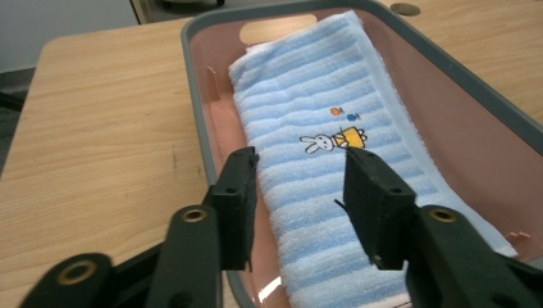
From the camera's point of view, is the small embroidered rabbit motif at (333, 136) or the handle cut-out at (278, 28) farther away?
The handle cut-out
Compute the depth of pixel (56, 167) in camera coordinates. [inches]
Around 10.0in
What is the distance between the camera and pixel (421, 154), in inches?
Around 9.3in
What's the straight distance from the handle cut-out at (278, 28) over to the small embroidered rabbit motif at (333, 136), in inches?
Around 5.3in
